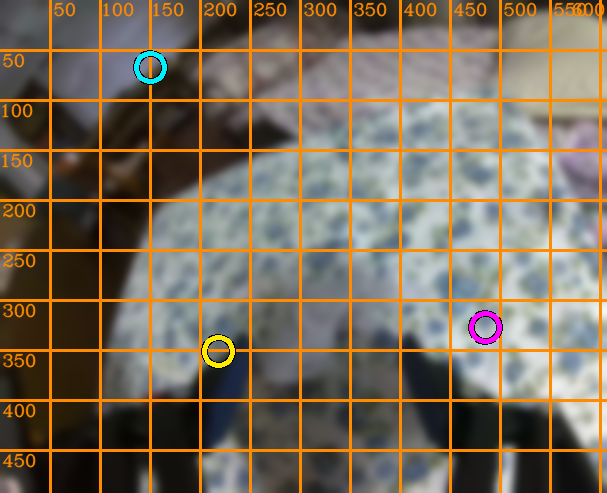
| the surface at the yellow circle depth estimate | 7.7 inches. |
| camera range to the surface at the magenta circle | 4.6 inches. |
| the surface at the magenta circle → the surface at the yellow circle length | 7.1 inches. |
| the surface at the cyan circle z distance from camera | 86.6 inches. |
